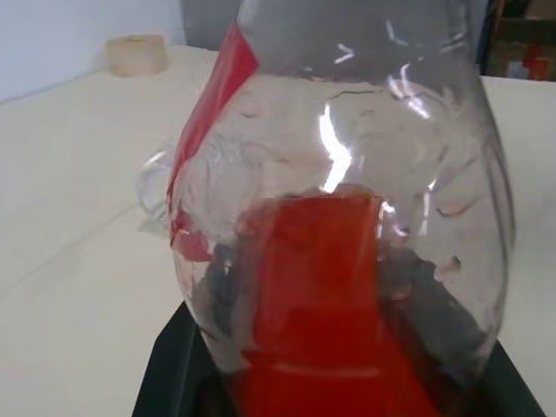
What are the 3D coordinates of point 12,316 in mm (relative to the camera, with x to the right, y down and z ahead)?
(-154, 63, 234)

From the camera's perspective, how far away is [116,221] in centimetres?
30.8

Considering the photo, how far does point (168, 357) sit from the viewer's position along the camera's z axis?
63 millimetres

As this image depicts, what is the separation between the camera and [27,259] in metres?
0.277

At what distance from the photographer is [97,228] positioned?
0.993ft

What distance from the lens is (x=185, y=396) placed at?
58 millimetres

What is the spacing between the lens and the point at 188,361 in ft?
0.203

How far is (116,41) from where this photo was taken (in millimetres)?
690

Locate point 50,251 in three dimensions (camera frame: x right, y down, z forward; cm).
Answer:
(-15.8, 3.0, 28.3)

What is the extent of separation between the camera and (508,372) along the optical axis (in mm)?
65

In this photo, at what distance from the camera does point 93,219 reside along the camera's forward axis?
31.3 centimetres
